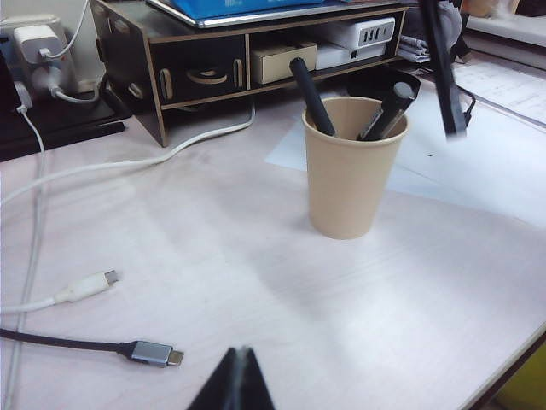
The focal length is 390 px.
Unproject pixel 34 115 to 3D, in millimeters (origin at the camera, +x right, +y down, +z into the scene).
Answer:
(-288, -106, 456)

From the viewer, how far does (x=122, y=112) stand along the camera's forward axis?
47.8 centimetres

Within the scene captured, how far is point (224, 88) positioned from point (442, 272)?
287 mm

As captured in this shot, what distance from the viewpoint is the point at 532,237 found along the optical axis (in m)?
0.315

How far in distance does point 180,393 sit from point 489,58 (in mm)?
743

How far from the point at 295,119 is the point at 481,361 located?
1.112ft

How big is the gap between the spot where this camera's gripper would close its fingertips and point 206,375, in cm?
13.8

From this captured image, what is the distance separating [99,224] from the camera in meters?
0.316

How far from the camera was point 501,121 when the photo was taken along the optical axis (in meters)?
0.489

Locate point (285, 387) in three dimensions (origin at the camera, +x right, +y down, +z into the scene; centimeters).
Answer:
(0.3, 9.9, 21.2)

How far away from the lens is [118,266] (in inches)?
11.05

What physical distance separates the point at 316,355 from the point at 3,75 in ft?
1.347

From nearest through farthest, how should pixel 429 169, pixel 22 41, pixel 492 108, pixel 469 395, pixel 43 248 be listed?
pixel 469 395 → pixel 43 248 → pixel 429 169 → pixel 22 41 → pixel 492 108

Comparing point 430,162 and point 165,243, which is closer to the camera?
point 165,243

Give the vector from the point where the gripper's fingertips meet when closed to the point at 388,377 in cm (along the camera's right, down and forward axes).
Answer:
(7.0, 5.8, 12.3)

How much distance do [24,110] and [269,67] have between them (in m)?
0.292

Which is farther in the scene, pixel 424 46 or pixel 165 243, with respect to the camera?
pixel 424 46

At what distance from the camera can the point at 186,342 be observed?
0.763 ft

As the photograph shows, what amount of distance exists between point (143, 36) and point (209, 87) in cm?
8.2

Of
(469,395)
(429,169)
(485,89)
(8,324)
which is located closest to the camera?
(469,395)

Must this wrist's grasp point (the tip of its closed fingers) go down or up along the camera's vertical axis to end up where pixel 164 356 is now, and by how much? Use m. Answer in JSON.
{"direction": "down", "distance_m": 0.046}

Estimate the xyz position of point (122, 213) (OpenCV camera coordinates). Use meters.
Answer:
(-0.133, 0.007, 0.328)

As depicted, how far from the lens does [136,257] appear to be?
0.287m

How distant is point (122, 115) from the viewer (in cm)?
47.0

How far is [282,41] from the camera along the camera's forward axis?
47.5 cm

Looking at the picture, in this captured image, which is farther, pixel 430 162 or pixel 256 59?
pixel 256 59

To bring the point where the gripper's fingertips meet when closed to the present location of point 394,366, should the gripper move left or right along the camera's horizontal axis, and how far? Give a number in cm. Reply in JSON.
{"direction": "right", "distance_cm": 7.5}
